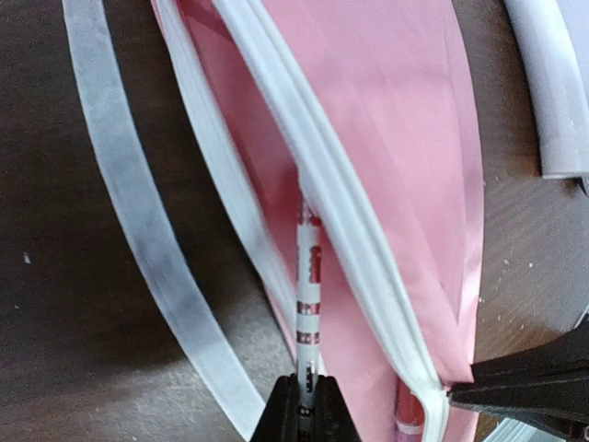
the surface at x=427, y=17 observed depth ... 7.1 in
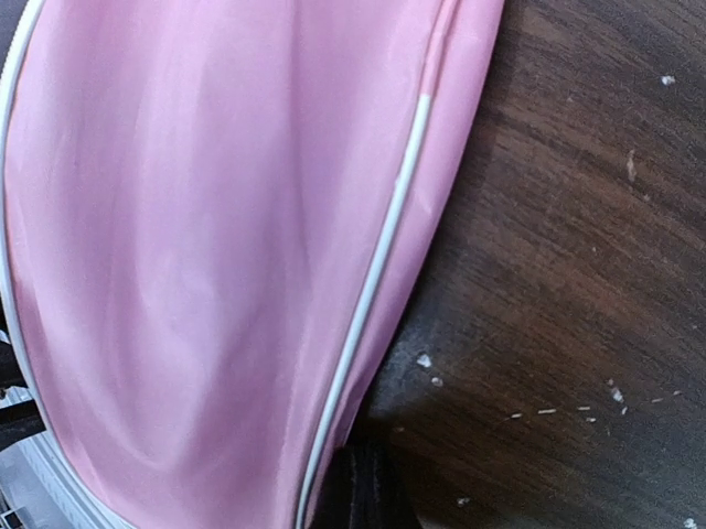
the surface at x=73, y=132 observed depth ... 5.1 in
